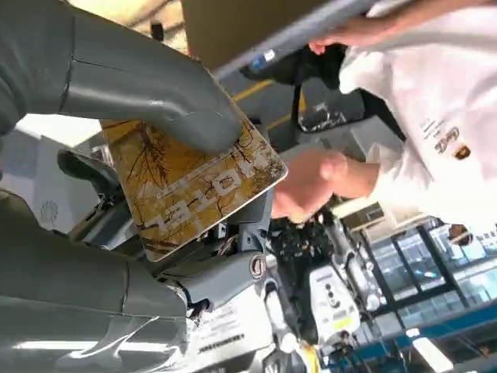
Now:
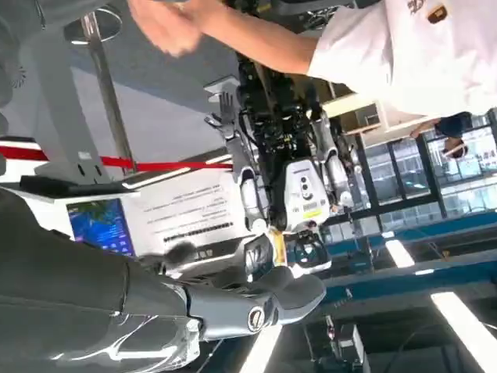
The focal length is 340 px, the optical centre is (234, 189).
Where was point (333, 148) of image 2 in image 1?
[350, 251]
